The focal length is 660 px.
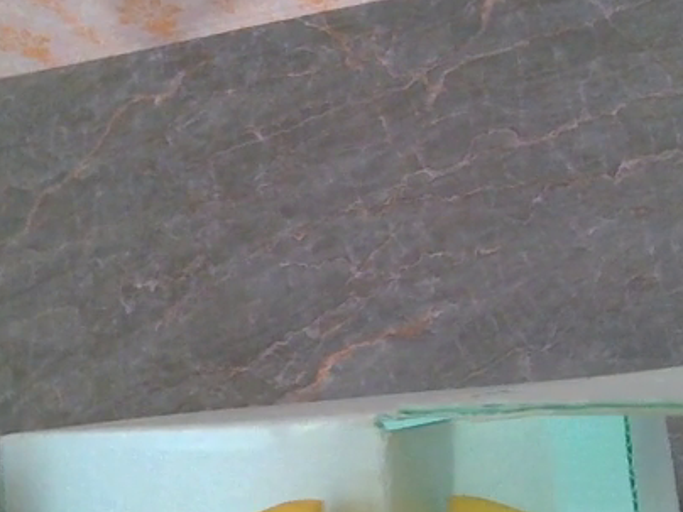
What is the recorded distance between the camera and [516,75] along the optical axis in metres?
0.43

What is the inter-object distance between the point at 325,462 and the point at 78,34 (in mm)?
586

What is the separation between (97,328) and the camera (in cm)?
51.3

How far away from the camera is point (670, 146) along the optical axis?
1.208 ft

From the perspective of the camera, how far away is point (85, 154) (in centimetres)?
58.4

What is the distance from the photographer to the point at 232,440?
109 mm

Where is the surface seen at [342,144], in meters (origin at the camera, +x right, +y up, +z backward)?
(0.001, 0.078, -0.468)

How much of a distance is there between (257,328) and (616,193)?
9.58 inches

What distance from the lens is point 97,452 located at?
14.5cm

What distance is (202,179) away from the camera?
515 millimetres

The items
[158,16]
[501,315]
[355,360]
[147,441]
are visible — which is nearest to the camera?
[147,441]

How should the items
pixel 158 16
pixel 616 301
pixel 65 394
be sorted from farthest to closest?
pixel 158 16, pixel 65 394, pixel 616 301

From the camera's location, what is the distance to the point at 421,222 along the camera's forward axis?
42.1 cm

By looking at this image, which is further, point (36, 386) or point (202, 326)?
point (36, 386)

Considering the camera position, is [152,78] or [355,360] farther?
[152,78]

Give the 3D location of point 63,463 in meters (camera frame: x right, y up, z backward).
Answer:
(-0.065, -0.049, -0.157)

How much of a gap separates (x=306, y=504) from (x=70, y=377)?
18.60 inches

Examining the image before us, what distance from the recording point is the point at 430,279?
1.333ft

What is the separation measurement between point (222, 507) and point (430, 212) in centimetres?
32.8

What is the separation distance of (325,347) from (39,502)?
0.871ft

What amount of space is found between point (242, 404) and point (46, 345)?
0.637 ft

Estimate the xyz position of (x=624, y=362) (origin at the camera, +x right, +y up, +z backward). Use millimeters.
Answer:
(151, -57, -342)

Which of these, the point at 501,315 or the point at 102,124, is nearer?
the point at 501,315
